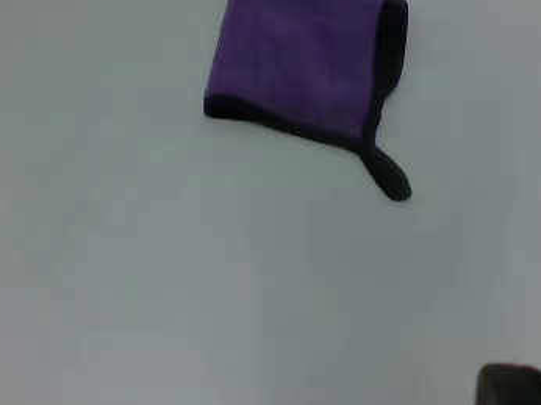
The spot at (53, 68) is it farther from camera than the spot at (180, 354)?
=> Yes.
Estimate the camera's range to the spot at (532, 293). No need to be exact.
=> 21in.
Let me know the depth of the purple rag located at (300, 57). No need to be exact.
=> 23in.
Find the distance between the spot at (58, 241) and the camera. No need to be exact.
=> 21in.
Is it more than 14in from the camera to the spot at (338, 32)?
=> Yes.
How long would a straight line from the spot at (447, 143) to the purple rag located at (300, 57) be? No need to be exact.
=> 4in.
